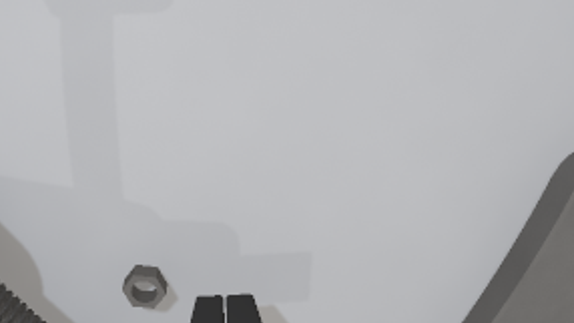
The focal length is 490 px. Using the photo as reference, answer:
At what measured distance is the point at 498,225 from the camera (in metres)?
0.173

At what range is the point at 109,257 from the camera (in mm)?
152

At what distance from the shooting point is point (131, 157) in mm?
142

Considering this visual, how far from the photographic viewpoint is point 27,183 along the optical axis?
139 mm

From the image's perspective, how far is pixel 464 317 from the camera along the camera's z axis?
7.35 inches

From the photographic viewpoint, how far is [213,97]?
0.140 metres

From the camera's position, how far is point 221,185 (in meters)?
0.150
